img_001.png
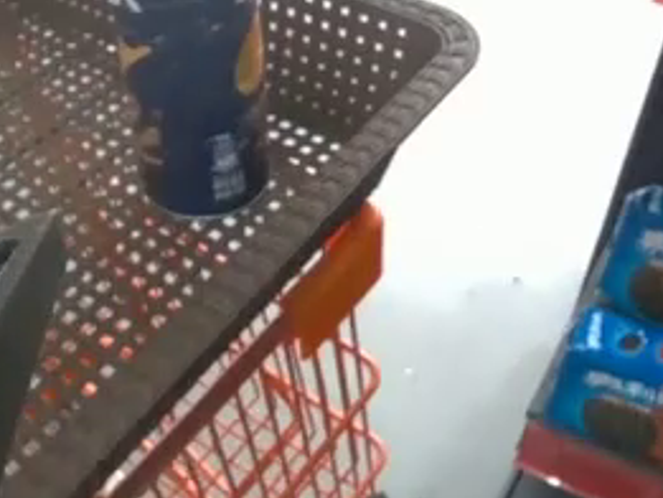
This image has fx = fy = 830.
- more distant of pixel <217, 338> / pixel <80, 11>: pixel <80, 11>
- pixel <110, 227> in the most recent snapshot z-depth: 40.8 centimetres
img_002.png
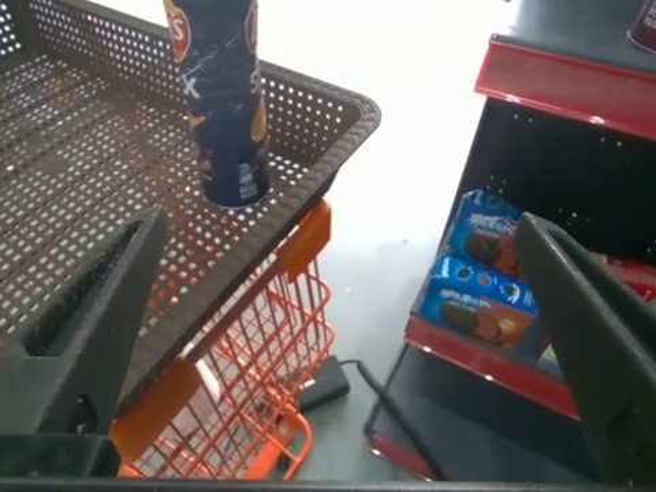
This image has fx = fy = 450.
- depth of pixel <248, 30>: 30.4 centimetres
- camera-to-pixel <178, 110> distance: 48.6 centimetres
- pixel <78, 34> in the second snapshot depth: 51.8 centimetres
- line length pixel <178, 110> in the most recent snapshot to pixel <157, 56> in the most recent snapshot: 5.8 centimetres
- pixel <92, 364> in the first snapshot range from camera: 36.7 centimetres
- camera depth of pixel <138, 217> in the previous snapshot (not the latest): 41.3 centimetres
